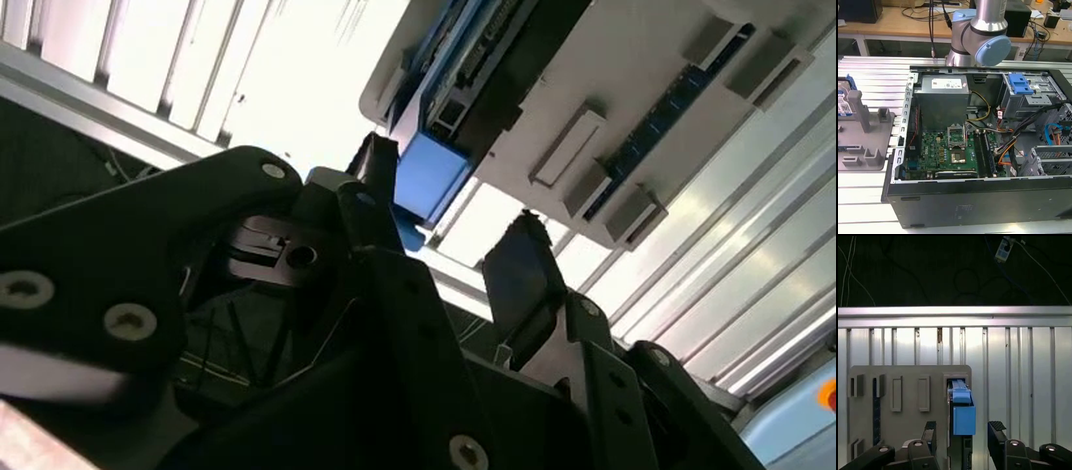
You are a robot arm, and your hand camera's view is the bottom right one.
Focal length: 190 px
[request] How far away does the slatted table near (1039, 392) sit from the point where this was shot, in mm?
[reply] That's 341 millimetres.
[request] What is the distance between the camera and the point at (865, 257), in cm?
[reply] I'd say 116.1 centimetres.
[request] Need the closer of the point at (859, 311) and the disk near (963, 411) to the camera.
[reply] The disk near (963, 411), I think.
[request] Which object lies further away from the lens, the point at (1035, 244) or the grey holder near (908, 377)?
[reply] The point at (1035, 244) is deeper.
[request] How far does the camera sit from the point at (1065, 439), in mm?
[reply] Roughly 338 millimetres.
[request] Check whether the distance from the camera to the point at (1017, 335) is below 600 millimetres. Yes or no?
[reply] yes
